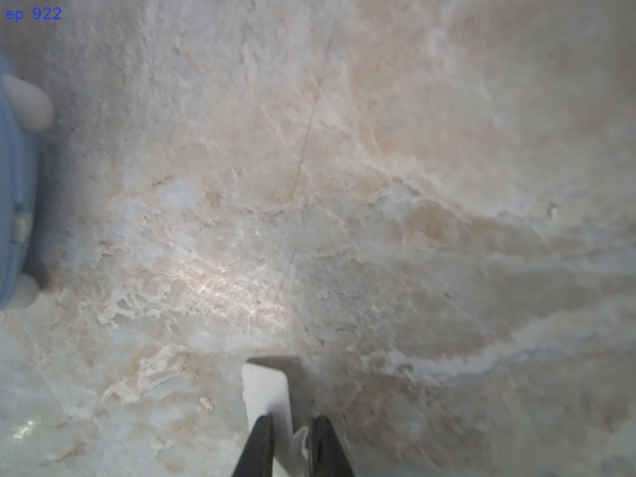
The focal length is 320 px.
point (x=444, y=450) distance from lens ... 3.6 inches.
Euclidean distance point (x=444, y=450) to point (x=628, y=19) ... 4.0 inches.
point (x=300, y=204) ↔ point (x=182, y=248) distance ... 1.5 inches.
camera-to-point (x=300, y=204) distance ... 3.4 inches.
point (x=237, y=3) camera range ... 3.2 inches.
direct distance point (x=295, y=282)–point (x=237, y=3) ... 2.7 inches.
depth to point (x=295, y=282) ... 3.5 inches.
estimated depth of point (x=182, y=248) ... 3.7 inches.
